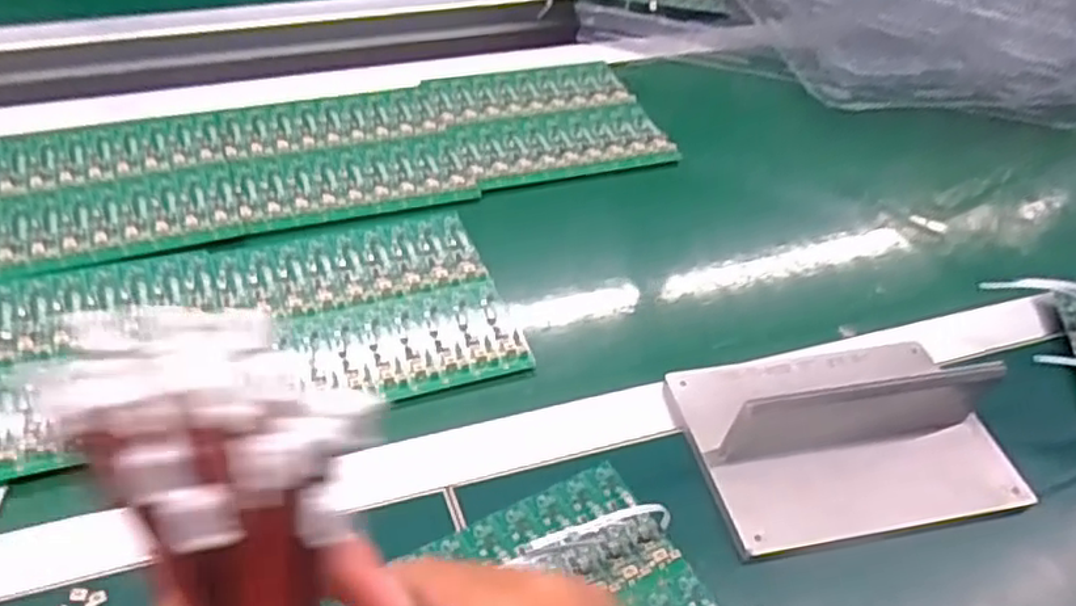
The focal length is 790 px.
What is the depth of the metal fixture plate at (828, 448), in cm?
50.6
